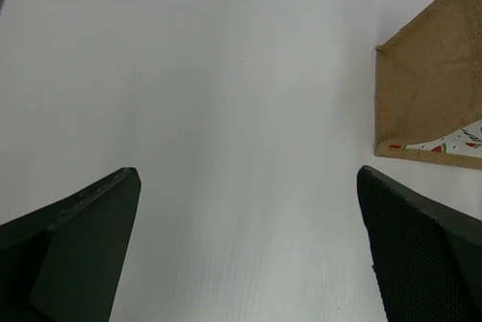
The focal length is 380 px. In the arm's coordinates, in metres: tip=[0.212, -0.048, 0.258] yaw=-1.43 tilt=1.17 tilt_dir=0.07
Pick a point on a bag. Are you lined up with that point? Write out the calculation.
Bag: at (461, 100)
Where the gripper would land if lowered straight down: (205, 216)
Offset right in the picture: about 0.207 m
Offset up in the picture: about 0.091 m
Picture right, in the arm's axes = (cos(yaw), sin(yaw)) = (cos(-1.43), sin(-1.43)) = (0.140, -0.990)
Picture up, in the arm's axes = (-sin(yaw), cos(yaw)) = (0.990, 0.140)
Move = offset right * picture right + offset up * picture up = 0.207 * (0.140, -0.990) + 0.091 * (0.990, 0.140) = (0.119, -0.192) m
Target = tip + move = (0.212, -0.048) + (0.119, -0.192) = (0.331, -0.240) m
Length of the move = sqrt(0.119^2 + (-0.192)^2) = 0.226 m
Lined up (within 0.02 m)? 0.226 >= 0.02, so no
